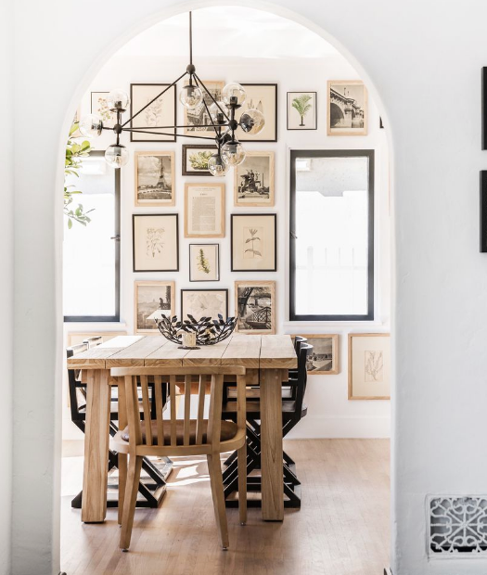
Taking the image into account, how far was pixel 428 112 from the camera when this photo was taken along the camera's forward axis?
2.53 meters

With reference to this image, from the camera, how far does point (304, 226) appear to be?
5.35 metres

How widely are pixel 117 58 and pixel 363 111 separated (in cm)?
199

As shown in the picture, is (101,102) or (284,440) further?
(284,440)

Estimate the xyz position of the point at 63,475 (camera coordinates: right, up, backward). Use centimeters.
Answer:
(-117, -123, -438)

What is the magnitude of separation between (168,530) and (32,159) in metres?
1.92

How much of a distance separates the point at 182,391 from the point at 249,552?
218 cm

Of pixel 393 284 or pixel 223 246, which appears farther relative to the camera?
pixel 223 246

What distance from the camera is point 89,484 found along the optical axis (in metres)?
3.47

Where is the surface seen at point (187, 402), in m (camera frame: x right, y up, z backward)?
(-0.25, -0.52, -3.02)

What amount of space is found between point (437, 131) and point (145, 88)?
11.0 ft

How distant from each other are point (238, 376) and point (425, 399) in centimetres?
91

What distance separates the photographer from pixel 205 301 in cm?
531

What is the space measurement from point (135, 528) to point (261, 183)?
2887mm

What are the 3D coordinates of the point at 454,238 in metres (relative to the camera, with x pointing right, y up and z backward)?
(0.81, 0.19, -2.54)

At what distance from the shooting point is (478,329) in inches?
99.9

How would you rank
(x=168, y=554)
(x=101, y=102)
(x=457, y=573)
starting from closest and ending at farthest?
(x=457, y=573) < (x=168, y=554) < (x=101, y=102)

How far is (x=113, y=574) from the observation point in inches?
111

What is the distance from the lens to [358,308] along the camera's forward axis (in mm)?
5377

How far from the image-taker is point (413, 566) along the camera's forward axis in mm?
2518

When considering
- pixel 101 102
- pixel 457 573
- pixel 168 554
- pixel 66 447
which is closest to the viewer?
pixel 457 573

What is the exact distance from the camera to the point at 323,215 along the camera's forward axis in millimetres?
5356

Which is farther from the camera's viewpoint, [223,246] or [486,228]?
[223,246]
